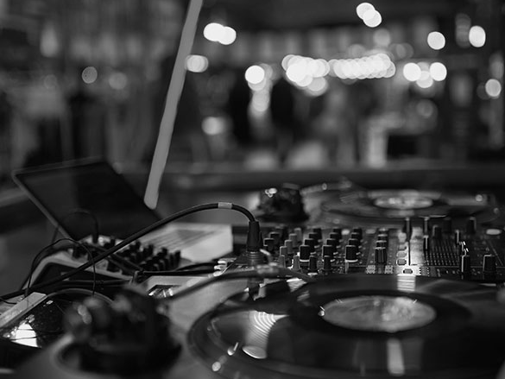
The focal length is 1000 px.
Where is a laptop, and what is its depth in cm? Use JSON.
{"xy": [114, 208], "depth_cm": 144.9}
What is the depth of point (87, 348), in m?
0.867
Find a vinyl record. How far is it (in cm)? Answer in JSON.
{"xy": [362, 339], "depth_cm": 88.7}
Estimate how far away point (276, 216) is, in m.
1.411
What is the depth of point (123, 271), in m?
1.191
